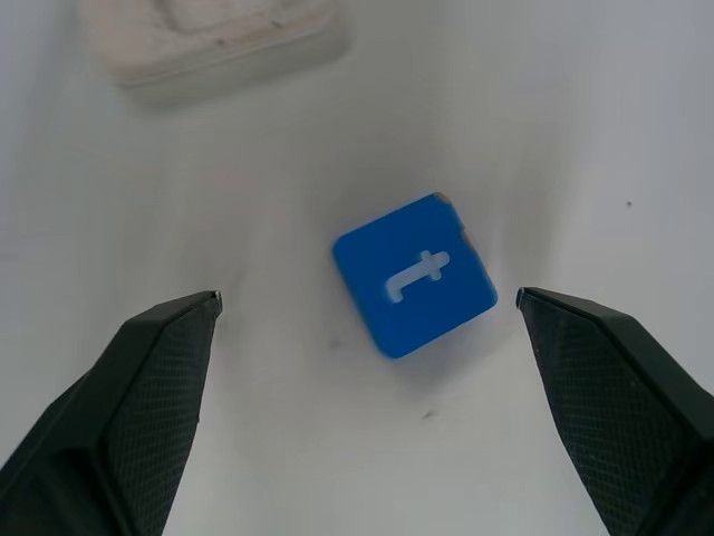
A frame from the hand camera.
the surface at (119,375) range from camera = 6.3cm
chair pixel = not in the image
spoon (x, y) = not in frame
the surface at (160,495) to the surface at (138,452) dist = 1.1cm
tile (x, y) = (414,274)
